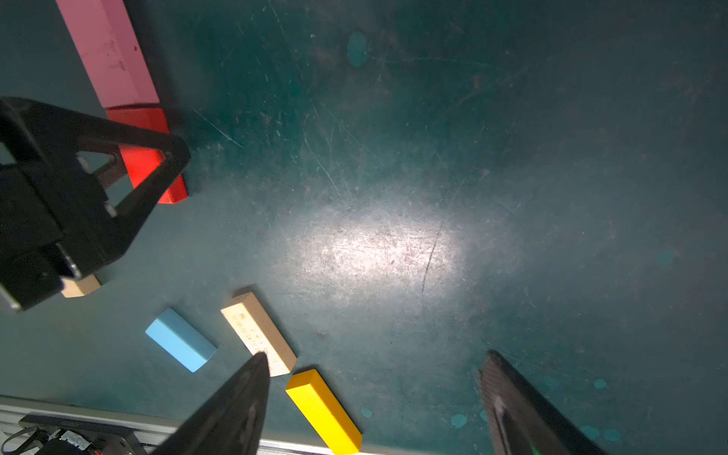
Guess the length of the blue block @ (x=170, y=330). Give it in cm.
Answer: 5.9 cm
